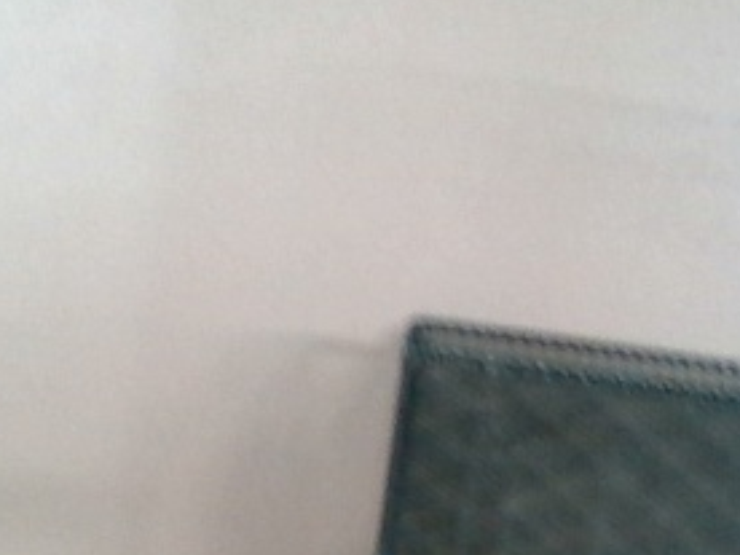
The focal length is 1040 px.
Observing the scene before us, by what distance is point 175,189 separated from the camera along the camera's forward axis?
0.381 m

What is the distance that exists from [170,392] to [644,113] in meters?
0.200

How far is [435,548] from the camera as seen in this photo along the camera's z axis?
39.1cm

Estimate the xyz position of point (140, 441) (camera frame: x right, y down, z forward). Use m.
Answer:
(-0.088, 0.063, 0.390)

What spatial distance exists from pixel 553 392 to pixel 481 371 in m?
0.028

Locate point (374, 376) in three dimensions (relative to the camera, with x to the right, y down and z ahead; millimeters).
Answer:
(1, 38, 388)

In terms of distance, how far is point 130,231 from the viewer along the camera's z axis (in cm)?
38.3

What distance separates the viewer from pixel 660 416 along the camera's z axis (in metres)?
0.385

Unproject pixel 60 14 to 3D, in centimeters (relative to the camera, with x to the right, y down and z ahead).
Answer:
(-11.0, -9.2, 37.5)

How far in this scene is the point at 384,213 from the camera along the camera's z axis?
1.255ft

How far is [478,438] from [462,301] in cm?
5.1

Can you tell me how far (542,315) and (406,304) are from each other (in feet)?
0.166

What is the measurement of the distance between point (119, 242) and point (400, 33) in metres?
0.126

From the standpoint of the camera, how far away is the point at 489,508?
390 millimetres

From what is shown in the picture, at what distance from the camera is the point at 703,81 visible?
0.379 m

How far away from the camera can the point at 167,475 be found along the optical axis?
39.2 cm

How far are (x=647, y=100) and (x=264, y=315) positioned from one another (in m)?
0.157

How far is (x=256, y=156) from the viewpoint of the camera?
0.380 meters
